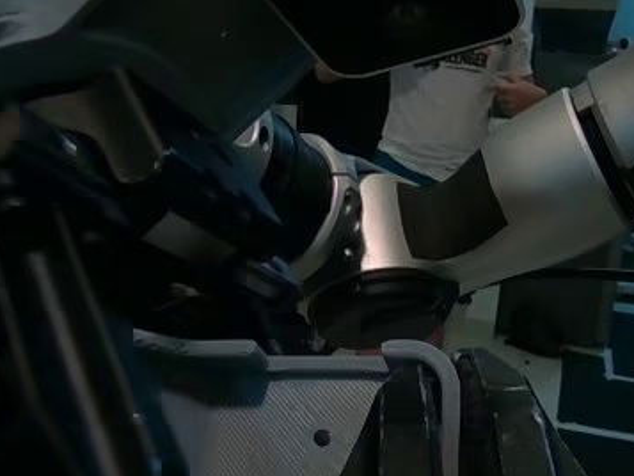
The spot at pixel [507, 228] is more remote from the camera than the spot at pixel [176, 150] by 17.6 cm.
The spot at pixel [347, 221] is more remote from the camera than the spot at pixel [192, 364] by 19.3 cm.
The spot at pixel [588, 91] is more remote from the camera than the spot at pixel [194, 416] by 16.2 cm.
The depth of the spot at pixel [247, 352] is 12.3 cm.
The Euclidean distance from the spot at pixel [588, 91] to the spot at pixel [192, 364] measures 21.9 cm.
